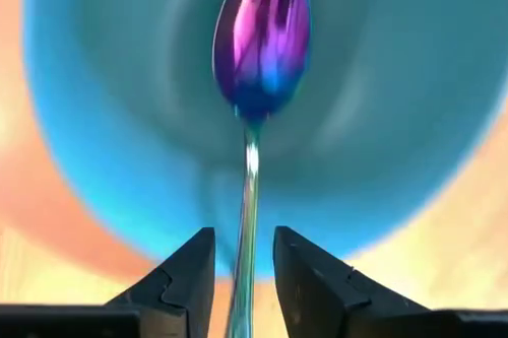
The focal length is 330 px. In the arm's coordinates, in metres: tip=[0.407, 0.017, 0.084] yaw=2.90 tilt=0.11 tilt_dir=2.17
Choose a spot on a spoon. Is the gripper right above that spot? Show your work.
Spoon: pixel (264, 25)
Going straight down, the gripper lands at: (226, 173)
Offset right in the image ~ 0.011 m
Offset up in the image ~ 0.068 m
Image right, in the arm's axes = (cos(yaw), sin(yaw)) = (cos(2.90), sin(2.90)) = (-0.971, 0.239)
Image up, in the arm's axes = (-sin(yaw), cos(yaw)) = (-0.239, -0.971)
Move = offset right * image right + offset up * image up = 0.011 * (-0.971, 0.239) + 0.068 * (-0.239, -0.971) = (-0.027, -0.063) m
New position = tip + move = (0.407, 0.017) + (-0.027, -0.063) = (0.380, -0.046) m
Length of the move = sqrt((-0.027)**2 + (-0.063)**2) = 0.069 m
Lined up (within 0.02 m)? 0.069 >= 0.02, so no
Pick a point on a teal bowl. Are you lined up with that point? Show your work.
Teal bowl: pixel (377, 132)
Going straight down, the gripper lands at: (226, 173)
Offset right in the image ~ 0.068 m
Offset up in the image ~ 0.023 m
Image right, in the arm's axes = (cos(yaw), sin(yaw)) = (cos(2.90), sin(2.90)) = (-0.971, 0.239)
Image up, in the arm's axes = (-sin(yaw), cos(yaw)) = (-0.239, -0.971)
Move = offset right * image right + offset up * image up = 0.068 * (-0.971, 0.239) + 0.023 * (-0.239, -0.971) = (-0.072, -0.006) m
New position = tip + move = (0.407, 0.017) + (-0.072, -0.006) = (0.335, 0.011) m
Length of the move = sqrt((-0.072)**2 + (-0.006)**2) = 0.072 m
Lined up (within 0.02 m)? 0.072 >= 0.02, so no
